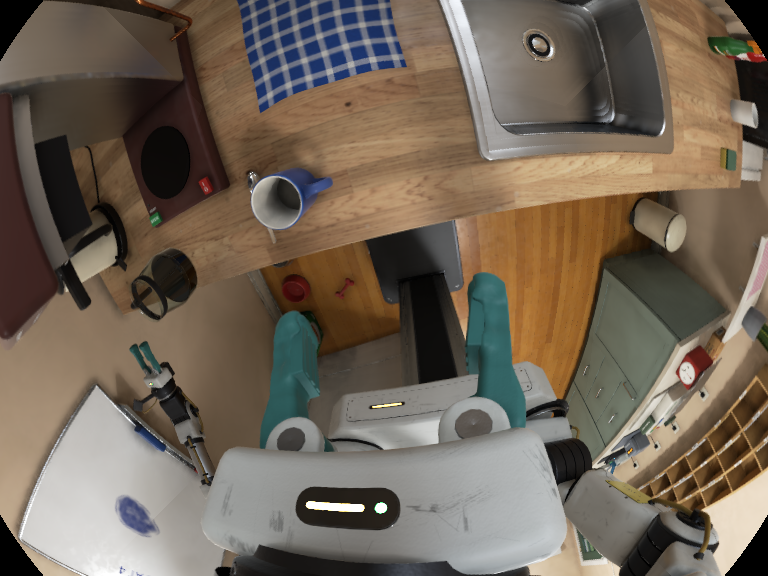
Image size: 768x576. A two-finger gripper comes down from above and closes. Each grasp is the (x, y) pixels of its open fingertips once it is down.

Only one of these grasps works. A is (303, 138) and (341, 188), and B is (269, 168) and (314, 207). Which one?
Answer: B

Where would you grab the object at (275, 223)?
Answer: [[269, 170], [308, 215]]

